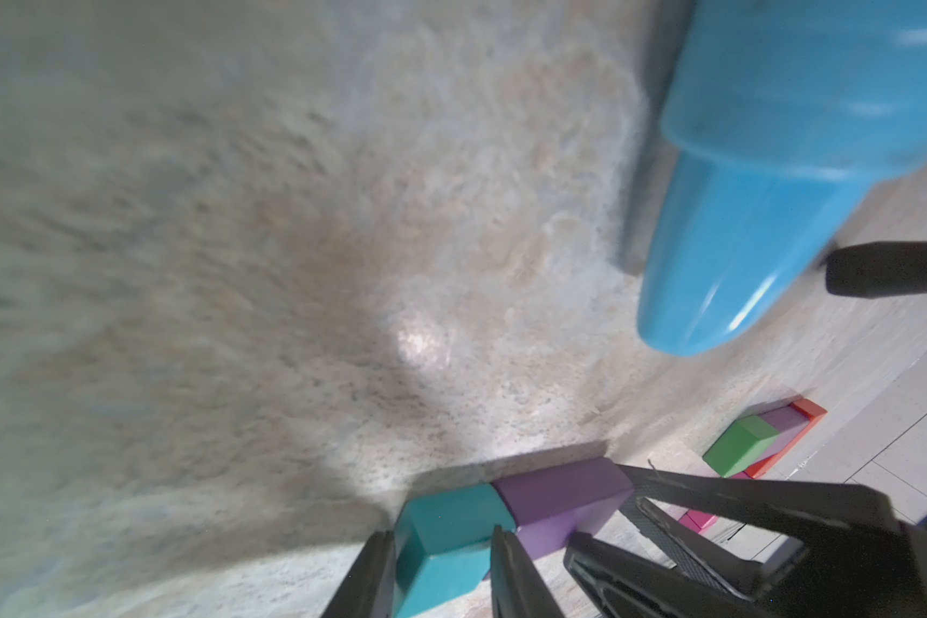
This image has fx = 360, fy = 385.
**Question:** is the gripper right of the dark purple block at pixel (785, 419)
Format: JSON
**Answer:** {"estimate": false}

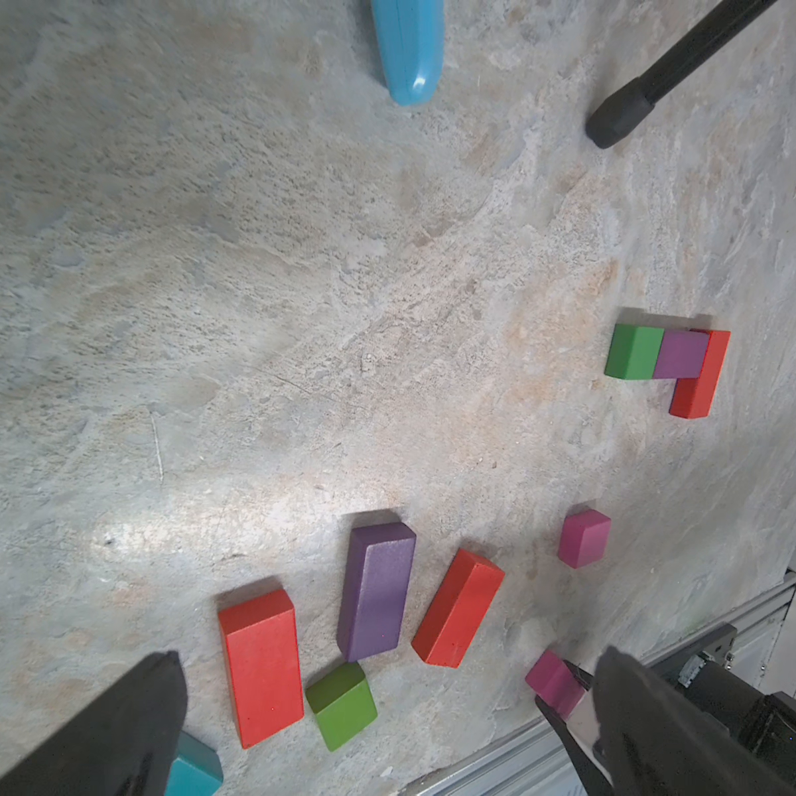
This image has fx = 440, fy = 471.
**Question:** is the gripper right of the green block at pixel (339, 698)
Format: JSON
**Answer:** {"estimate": true}

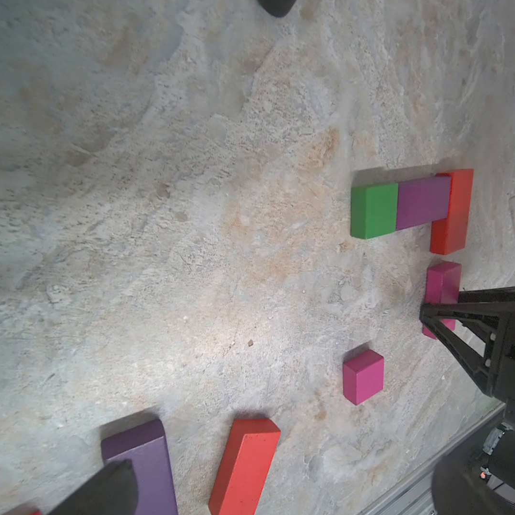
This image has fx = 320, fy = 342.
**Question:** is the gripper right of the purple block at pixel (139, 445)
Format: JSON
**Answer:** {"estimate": true}

